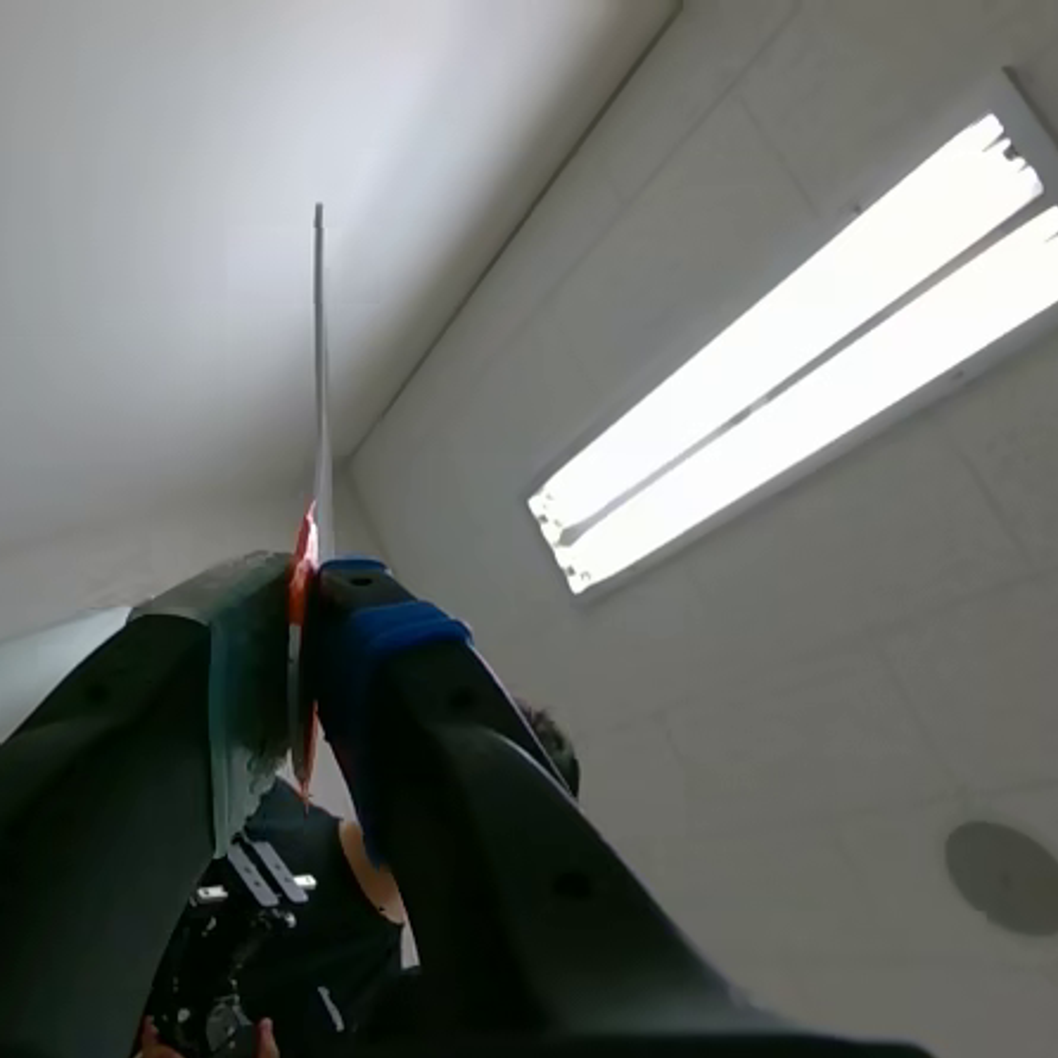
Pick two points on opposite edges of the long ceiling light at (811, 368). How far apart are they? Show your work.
Physical span: about 24.1 cm
Edge pixels: (765, 299), (853, 431)
Span in the image = sqrt((853 - 765)^2 + (431 - 299)^2) = 159 px
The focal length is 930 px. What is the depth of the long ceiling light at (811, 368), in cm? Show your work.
Distance = focal length * physical span / span in the image = 930 * 24.1 / 159 = 141.0 cm
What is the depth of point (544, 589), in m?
2.092
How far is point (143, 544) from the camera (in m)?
2.486
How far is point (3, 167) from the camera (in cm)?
118.6
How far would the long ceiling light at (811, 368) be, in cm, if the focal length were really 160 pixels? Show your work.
Distance = focal length * physical span / span in the image = 160 * 24.1 / 159 = 24.3 cm
